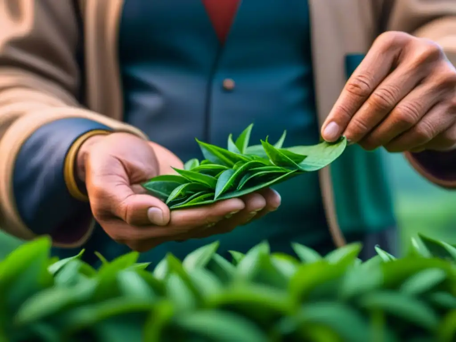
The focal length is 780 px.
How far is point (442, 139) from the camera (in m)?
0.704
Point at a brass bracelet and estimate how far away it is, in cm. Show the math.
Position in the image: (71, 162)
Endpoints: (70, 193), (87, 132)
Apparent span = sqrt((87 - 70)^2 + (193 - 132)^2) = 63 px
Real span: about 5.7 cm
Depth = focal length * real span / apparent span = 780 * 5.7 / 63 = 70.6 cm
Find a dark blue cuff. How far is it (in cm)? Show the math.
Position in the image: (49, 177)
Endpoints: (39, 234), (59, 119)
Apparent span = sqrt((59 - 39)^2 + (234 - 119)^2) = 117 px
Real span: about 10.7 cm
Depth = focal length * real span / apparent span = 780 * 10.7 / 117 = 71.3 cm
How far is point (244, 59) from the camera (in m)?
0.814
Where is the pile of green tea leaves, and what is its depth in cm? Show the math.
Position in the image: (239, 169)
Endpoints: (148, 191), (346, 144)
Apparent span = sqrt((346 - 148)^2 + (191 - 144)^2) = 204 px
Real span: about 15.9 cm
Depth = focal length * real span / apparent span = 780 * 15.9 / 204 = 60.8 cm
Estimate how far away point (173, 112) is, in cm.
81.0
